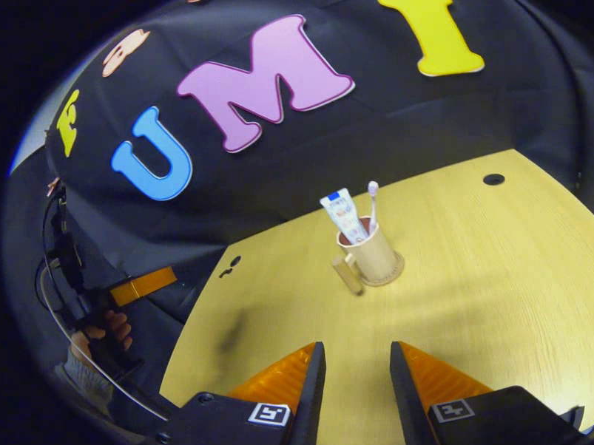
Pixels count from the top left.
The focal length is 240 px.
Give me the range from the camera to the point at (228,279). 31.0in
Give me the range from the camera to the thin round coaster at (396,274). 15.1in
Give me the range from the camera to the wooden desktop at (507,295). 8.5in
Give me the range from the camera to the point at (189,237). 35.5in
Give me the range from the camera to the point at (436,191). 19.4in
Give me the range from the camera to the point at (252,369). 16.1in
